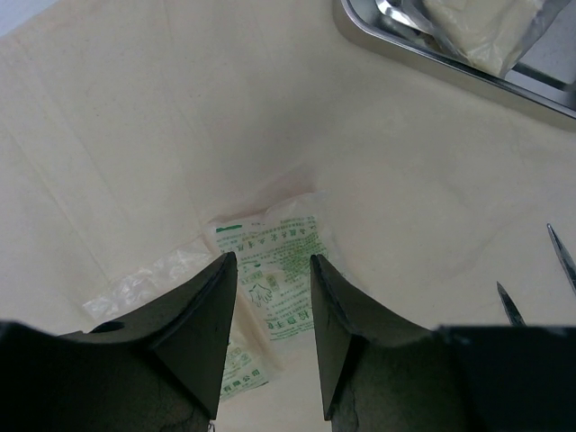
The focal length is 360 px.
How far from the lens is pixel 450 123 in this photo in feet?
0.84

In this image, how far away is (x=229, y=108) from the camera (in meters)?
0.24

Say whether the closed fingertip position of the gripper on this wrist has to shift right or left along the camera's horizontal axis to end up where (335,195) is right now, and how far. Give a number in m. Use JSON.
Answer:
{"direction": "right", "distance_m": 0.040}

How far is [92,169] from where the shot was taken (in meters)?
0.24

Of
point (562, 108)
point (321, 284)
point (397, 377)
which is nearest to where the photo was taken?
point (397, 377)

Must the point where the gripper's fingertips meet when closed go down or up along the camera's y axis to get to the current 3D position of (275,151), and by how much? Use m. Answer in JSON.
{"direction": "up", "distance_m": 0.065}

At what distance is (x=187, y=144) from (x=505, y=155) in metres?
0.23

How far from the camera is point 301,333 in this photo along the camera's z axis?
0.25 m

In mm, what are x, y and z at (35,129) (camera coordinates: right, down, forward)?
(-163, -59, 227)

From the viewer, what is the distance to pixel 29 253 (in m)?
0.24

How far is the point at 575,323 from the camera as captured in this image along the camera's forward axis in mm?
302

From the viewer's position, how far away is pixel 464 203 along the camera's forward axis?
0.27 meters

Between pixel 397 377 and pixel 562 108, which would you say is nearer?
pixel 397 377

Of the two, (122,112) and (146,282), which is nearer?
(122,112)

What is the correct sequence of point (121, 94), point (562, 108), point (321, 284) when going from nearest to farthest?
point (321, 284), point (121, 94), point (562, 108)

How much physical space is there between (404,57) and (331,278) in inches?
7.38

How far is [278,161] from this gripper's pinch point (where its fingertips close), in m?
0.11

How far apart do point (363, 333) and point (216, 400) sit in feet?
0.21

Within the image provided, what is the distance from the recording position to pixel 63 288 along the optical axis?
24.9cm

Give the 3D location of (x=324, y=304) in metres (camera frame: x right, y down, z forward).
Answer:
(0.010, 0.023, 0.095)

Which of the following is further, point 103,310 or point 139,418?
point 103,310

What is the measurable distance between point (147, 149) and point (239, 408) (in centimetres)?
21.2

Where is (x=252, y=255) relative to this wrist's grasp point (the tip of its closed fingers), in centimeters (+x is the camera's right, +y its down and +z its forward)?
(-1.7, 0.6, 8.1)

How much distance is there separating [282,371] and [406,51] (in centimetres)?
24.9

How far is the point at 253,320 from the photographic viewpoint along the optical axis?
0.27 metres

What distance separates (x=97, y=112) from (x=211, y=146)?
76mm

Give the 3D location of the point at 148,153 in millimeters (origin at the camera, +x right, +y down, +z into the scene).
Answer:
(-93, -45, 238)
